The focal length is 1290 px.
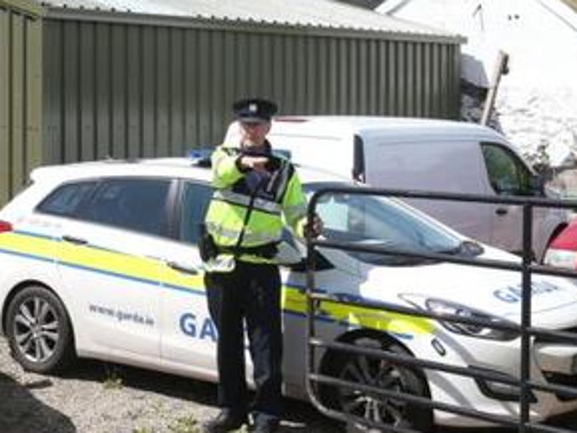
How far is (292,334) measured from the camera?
7.61m

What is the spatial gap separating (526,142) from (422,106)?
172 cm

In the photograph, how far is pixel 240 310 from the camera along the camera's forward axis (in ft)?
23.8

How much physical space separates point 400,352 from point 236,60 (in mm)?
7169

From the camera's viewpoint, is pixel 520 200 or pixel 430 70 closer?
pixel 520 200

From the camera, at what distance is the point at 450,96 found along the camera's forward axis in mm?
17966

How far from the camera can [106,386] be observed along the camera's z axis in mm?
8495

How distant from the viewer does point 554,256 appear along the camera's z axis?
31.4ft

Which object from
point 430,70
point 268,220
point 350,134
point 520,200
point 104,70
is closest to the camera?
point 520,200

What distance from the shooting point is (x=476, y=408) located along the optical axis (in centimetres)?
686

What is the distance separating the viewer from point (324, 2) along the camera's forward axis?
1824cm

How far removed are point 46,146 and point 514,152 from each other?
4299 mm

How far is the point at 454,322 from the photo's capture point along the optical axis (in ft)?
21.2

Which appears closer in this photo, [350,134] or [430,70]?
[350,134]

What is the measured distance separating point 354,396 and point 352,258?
2.57ft

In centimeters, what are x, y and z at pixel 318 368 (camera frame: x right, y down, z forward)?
(16, 84, 725)

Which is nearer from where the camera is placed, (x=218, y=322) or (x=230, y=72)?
(x=218, y=322)

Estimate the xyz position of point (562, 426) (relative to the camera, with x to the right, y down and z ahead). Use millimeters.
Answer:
(1599, 1224, 7730)

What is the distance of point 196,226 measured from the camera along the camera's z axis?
8130 millimetres

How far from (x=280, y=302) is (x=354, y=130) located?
3077 millimetres

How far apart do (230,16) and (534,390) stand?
7.94 metres

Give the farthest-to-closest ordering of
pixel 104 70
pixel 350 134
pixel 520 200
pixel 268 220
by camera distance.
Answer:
pixel 104 70, pixel 350 134, pixel 268 220, pixel 520 200

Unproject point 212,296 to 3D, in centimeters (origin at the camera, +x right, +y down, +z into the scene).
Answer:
(-43, 45, 733)
